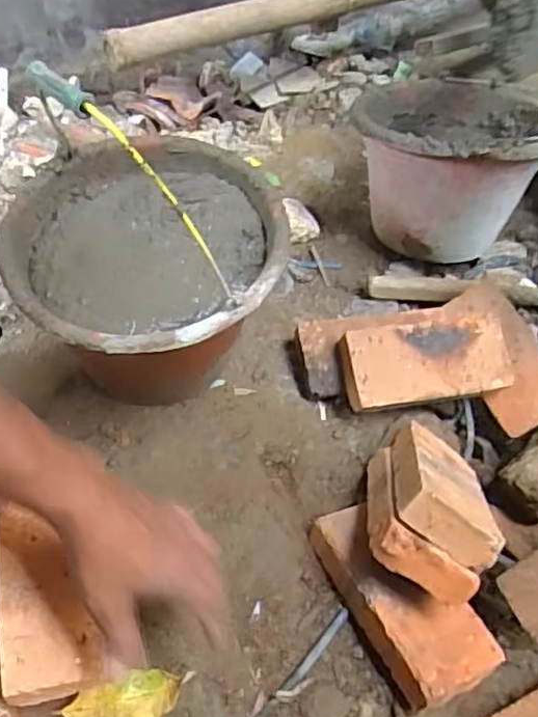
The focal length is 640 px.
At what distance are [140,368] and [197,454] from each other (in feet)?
0.395

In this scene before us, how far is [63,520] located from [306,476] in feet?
1.257

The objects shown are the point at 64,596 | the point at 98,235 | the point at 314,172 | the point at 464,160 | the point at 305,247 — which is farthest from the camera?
the point at 314,172

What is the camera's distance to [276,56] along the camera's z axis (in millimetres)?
1500

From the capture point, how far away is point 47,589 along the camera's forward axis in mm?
518

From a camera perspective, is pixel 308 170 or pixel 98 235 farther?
pixel 308 170

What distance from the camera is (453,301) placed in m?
0.890

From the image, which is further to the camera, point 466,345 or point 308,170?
point 308,170

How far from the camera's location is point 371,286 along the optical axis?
94.1cm

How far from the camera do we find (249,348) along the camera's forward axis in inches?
32.98

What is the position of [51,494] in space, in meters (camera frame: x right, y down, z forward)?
(-0.136, 0.085, 0.395)

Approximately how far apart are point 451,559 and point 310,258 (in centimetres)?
55.5

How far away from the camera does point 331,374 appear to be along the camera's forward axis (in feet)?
2.644

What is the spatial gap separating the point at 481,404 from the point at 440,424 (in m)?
0.074

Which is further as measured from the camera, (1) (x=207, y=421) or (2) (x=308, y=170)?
(2) (x=308, y=170)

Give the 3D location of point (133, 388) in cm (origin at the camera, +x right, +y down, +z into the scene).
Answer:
(-16.1, 3.6, 75.7)

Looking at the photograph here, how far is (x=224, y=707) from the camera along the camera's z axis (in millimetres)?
584

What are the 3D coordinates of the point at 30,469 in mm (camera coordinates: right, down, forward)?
(-145, 67, 385)

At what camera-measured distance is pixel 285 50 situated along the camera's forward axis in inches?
58.78

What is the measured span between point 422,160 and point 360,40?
31.67 inches

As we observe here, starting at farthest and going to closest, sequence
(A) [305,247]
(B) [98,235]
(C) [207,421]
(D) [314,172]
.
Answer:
1. (D) [314,172]
2. (A) [305,247]
3. (C) [207,421]
4. (B) [98,235]

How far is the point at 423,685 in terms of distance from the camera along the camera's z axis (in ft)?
1.882

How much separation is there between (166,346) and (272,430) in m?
0.236
